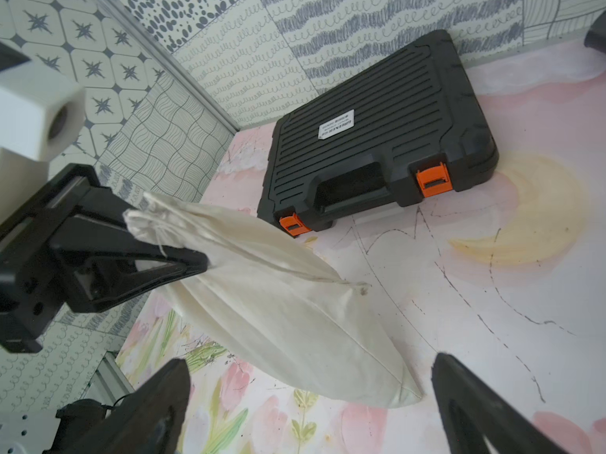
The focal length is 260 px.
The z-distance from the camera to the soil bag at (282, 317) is 20 centimeters.
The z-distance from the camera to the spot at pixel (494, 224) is 32 centimeters.
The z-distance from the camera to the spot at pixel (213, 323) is 21 centimeters.
